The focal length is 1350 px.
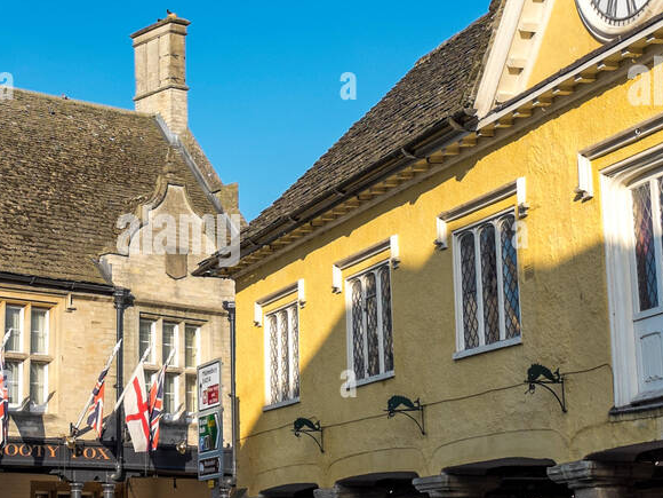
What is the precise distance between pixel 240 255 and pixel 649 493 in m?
7.42

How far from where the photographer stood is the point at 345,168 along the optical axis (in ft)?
66.5

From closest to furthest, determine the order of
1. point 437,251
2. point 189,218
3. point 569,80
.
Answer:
point 569,80 < point 437,251 < point 189,218

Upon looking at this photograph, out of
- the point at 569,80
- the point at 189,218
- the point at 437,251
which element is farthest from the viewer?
the point at 189,218

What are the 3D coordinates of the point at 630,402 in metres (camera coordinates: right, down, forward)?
(2.89, 1.50, 13.54)

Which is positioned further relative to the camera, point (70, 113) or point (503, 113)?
point (70, 113)

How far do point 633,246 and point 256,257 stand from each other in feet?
30.9

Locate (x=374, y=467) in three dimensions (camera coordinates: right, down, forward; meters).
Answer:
(0.57, 2.91, 18.15)

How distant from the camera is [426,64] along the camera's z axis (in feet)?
72.7

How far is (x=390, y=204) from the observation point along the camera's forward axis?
1842 cm

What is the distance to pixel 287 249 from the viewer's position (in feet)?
70.7

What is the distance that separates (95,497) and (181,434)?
2774mm

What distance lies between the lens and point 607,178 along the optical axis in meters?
14.2

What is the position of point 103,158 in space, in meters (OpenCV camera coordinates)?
(-6.24, -2.48, 36.75)

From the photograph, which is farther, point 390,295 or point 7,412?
point 7,412

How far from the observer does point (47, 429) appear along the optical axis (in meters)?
30.7

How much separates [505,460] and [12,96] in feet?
81.5

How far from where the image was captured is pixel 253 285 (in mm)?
23004

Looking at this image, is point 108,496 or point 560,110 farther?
point 108,496

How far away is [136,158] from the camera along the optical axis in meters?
37.6

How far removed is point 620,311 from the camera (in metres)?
13.9

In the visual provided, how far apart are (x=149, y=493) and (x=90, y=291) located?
609 cm

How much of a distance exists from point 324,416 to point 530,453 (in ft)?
17.8
